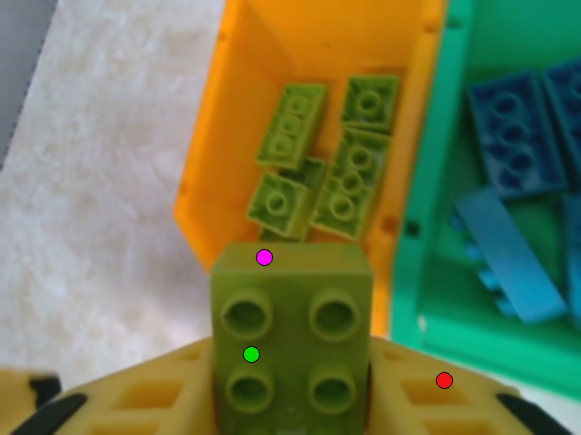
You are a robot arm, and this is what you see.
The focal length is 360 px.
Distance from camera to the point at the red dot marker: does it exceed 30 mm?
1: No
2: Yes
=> 2: Yes
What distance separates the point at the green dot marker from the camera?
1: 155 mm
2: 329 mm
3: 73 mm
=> 3: 73 mm
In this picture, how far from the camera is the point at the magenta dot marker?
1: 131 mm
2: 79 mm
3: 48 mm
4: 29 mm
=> 2: 79 mm
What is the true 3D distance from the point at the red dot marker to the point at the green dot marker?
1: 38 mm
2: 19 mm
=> 1: 38 mm
